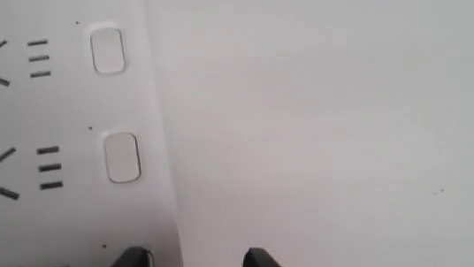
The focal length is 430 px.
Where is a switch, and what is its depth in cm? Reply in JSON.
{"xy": [107, 47], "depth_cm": 16.7}
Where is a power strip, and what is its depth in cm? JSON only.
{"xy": [65, 184], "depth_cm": 15.4}
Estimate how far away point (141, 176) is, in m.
0.16
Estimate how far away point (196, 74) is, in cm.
19.4
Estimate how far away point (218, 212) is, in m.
0.18
